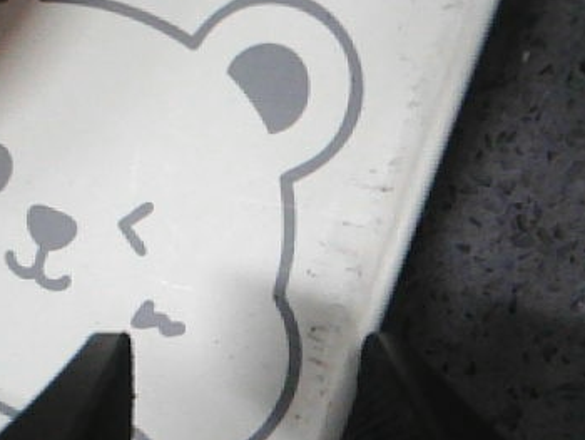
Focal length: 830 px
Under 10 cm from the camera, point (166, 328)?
no

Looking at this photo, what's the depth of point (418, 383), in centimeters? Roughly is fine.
About 10 cm.

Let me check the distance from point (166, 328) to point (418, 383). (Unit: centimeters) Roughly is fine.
About 7 cm.

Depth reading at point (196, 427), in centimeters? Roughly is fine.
The camera is 15 cm from point (196, 427).

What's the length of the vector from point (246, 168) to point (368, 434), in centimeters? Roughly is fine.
It's about 6 cm.

